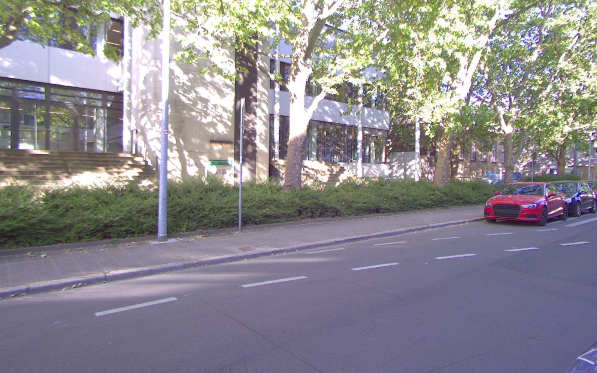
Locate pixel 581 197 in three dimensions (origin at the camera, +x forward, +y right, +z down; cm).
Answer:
(1581, 1183, 44)

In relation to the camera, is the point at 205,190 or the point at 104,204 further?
the point at 205,190

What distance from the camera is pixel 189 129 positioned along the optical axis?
16.9m

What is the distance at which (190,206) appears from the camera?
29.8ft

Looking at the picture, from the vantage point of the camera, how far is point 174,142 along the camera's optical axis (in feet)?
54.1

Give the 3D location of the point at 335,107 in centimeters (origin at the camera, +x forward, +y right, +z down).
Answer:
(2999, 302, -619)

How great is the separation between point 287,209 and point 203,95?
30.1ft

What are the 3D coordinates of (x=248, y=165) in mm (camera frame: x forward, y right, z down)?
(19042, -2576, -1028)

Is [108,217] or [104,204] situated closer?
[108,217]

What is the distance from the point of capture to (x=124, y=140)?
16.0 meters

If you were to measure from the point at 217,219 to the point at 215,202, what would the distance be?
58 centimetres

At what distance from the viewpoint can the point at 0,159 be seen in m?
12.6

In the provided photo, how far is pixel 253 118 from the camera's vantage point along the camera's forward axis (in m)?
19.2

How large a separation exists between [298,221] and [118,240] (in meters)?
4.82

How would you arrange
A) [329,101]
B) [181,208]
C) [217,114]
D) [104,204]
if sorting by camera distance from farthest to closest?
[329,101] → [217,114] → [181,208] → [104,204]

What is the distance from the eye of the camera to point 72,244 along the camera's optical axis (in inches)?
276

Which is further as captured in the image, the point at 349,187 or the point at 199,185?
the point at 349,187

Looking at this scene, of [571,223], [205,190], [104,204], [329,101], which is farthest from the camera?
[329,101]

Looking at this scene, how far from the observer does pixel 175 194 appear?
9249 millimetres

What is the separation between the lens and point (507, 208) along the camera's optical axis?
12444 millimetres

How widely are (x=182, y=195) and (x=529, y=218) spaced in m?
10.7

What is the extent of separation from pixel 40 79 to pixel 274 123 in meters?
11.6

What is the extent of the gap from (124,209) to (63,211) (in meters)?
1.20
